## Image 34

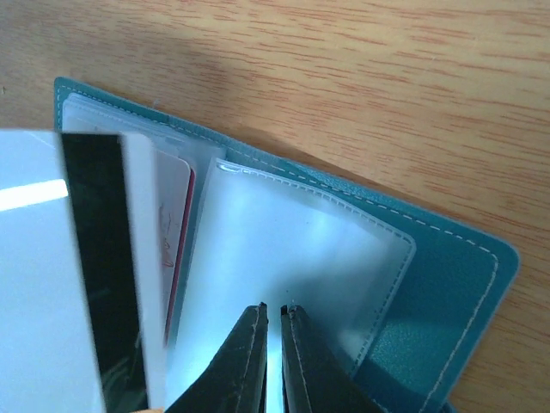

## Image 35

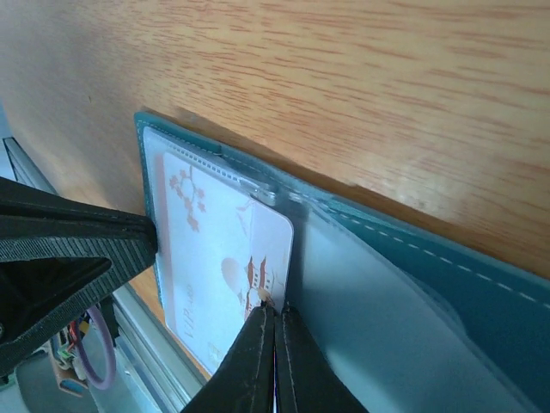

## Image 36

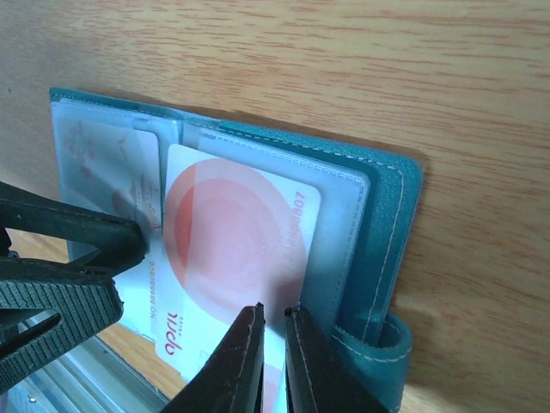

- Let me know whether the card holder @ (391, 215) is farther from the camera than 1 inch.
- Yes.
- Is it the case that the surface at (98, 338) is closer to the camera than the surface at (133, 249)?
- No.
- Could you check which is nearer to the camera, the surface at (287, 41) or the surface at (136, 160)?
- The surface at (287, 41).
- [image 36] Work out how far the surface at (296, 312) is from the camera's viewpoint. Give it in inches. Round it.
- 3 inches.
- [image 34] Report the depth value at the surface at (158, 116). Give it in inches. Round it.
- 4 inches.
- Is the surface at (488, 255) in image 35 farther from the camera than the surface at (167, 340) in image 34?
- No.
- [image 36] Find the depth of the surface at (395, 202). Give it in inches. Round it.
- 3 inches.
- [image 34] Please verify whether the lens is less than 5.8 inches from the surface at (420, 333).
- Yes.
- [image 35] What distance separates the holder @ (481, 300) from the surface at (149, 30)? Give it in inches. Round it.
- 5 inches.
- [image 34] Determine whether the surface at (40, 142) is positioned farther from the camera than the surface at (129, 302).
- No.
